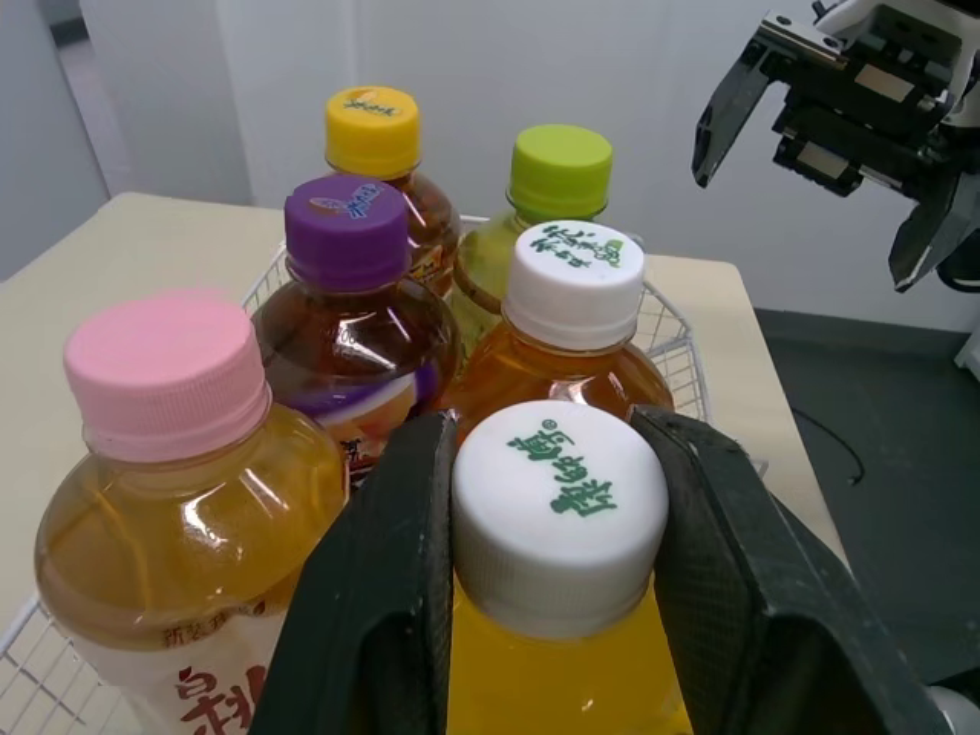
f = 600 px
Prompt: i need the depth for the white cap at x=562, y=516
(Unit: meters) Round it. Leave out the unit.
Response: 0.08

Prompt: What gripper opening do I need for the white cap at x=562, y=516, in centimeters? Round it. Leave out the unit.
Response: 3

